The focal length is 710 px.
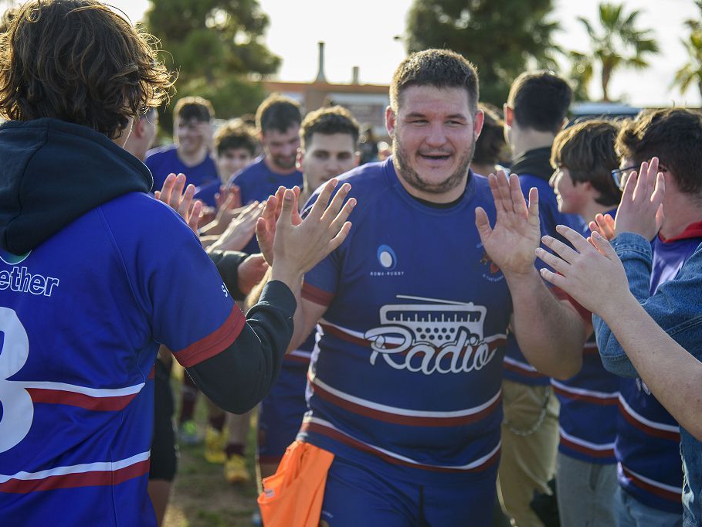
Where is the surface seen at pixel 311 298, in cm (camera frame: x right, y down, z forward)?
(-16, 14, 286)

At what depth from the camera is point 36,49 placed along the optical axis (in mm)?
1759

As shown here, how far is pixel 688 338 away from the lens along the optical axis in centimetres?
209

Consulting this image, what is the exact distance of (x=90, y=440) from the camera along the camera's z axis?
1.77 meters

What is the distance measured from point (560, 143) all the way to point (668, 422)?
4.94 feet

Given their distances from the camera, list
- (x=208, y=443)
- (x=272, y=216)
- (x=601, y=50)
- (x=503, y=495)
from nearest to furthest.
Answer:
(x=272, y=216), (x=503, y=495), (x=208, y=443), (x=601, y=50)

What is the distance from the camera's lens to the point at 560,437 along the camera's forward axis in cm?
362

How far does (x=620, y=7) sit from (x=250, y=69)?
748 inches

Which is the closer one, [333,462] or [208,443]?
[333,462]

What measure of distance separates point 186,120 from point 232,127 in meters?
0.69

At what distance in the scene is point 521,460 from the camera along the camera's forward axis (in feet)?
14.7

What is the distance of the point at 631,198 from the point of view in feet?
7.92

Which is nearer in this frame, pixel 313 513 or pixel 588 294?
pixel 588 294

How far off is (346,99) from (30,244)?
24157mm

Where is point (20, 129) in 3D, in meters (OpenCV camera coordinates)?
(-0.84, -0.34, 1.79)

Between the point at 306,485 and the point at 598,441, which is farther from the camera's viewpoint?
the point at 598,441

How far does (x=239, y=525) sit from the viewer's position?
5000mm

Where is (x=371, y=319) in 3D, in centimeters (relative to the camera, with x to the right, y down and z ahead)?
(8, 22, 284)

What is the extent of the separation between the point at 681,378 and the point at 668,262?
854 mm

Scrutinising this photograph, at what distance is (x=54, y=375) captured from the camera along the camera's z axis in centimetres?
174

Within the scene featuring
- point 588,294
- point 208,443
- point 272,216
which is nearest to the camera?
point 588,294

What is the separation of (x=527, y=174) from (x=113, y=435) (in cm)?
317

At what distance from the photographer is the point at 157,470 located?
357 centimetres
